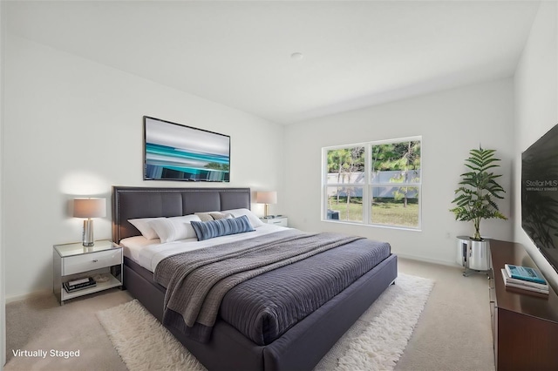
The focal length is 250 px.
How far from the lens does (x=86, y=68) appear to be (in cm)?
295

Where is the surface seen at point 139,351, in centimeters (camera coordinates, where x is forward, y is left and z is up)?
(180, 101, -120)

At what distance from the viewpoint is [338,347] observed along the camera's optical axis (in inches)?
73.3

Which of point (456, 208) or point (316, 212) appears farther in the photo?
point (316, 212)

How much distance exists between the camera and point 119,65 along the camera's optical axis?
3.09 meters

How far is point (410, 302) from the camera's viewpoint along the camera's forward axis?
2545mm

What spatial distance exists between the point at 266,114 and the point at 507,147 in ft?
12.7

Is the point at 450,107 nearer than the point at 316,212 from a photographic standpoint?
Yes

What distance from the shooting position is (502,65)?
119 inches

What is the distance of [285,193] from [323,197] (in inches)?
38.0

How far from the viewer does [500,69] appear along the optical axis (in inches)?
123

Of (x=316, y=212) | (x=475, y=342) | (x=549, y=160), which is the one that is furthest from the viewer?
(x=316, y=212)

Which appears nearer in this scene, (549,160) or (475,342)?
(549,160)

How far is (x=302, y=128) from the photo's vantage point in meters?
5.53

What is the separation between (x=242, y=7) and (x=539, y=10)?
8.14 ft

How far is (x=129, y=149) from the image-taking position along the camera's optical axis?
131 inches

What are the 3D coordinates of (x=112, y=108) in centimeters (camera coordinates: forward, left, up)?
(317, 212, 99)

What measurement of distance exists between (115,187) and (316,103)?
11.0 feet

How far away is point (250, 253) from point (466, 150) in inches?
137

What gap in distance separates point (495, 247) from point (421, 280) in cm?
87

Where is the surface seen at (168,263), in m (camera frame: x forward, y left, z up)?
(2.17, 0.96, -0.68)

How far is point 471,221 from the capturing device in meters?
3.61

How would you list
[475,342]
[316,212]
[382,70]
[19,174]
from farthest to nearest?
[316,212] > [382,70] > [19,174] > [475,342]
